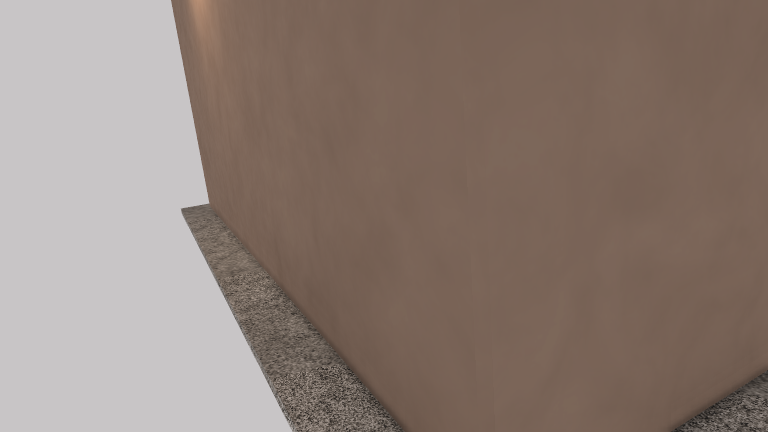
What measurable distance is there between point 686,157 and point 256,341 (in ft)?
5.073

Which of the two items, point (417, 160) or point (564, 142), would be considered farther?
point (417, 160)

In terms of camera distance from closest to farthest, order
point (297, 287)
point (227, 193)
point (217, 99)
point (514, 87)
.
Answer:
point (514, 87), point (297, 287), point (217, 99), point (227, 193)

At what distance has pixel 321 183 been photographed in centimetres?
148.6

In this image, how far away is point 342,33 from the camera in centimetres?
113.4

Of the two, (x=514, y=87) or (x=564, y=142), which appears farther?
(x=564, y=142)

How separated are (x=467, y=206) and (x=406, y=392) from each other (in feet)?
2.040

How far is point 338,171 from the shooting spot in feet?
4.381

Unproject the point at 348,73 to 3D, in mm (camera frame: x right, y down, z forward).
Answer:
(-87, -348, 1148)

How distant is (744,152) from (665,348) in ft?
1.638

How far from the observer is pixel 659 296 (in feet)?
3.462

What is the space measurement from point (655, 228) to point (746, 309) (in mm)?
520

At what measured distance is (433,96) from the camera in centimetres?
84.7

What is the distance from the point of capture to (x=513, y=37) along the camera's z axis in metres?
0.736

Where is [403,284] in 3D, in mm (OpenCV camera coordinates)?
(46, 161, 1107)

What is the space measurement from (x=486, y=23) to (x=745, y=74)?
741mm

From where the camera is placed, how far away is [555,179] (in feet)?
2.741

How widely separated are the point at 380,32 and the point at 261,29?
950 mm

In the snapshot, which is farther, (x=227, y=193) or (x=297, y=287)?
(x=227, y=193)

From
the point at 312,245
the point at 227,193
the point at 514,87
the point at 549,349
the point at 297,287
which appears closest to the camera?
the point at 514,87

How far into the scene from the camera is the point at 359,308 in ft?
4.601

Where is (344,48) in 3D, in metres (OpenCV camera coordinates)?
(-0.096, -0.407, 1.140)

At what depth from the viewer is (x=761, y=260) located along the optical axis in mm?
1247
